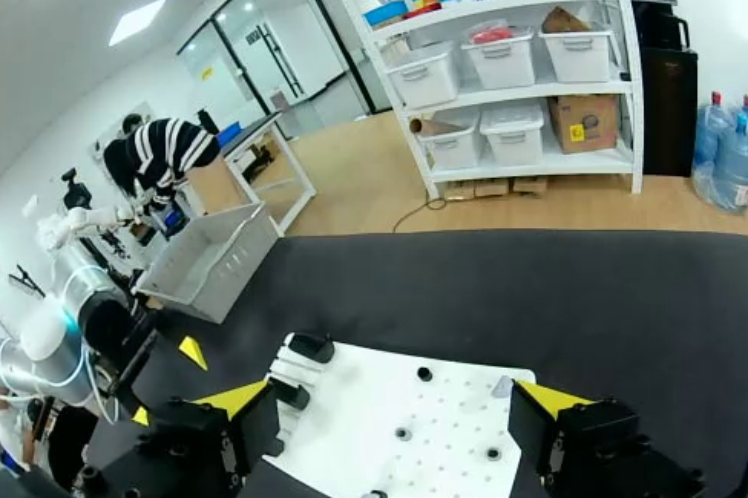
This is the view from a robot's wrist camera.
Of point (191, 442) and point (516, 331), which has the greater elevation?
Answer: point (191, 442)
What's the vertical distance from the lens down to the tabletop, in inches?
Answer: 10.7
